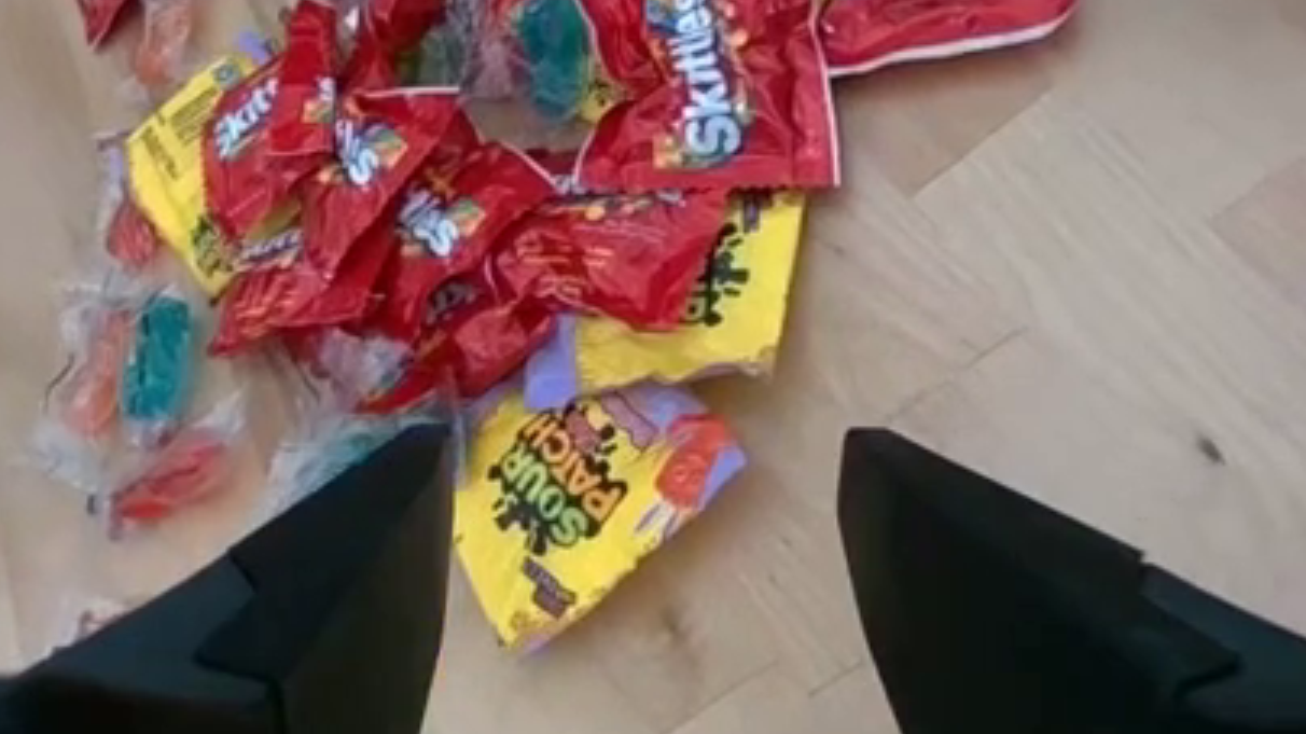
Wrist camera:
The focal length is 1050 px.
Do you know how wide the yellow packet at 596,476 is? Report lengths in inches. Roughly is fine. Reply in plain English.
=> For the yellow packet at 596,476, the width is 3 inches.
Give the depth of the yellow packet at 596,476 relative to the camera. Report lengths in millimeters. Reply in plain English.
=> From the lens, the yellow packet at 596,476 is about 277 millimeters away.
